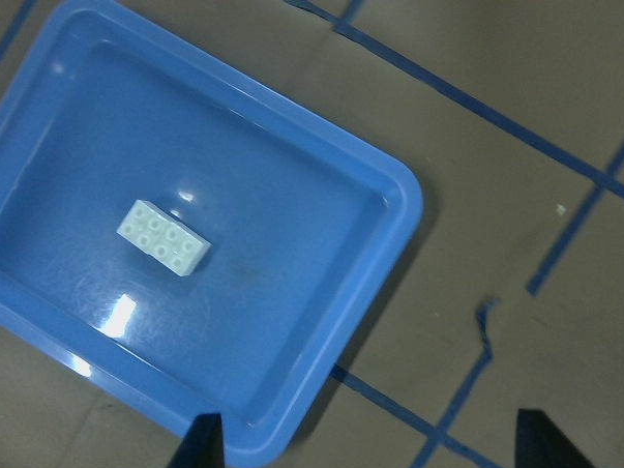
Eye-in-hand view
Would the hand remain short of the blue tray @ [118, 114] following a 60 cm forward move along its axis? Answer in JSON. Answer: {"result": false}
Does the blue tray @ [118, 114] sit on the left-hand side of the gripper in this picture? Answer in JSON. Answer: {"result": true}
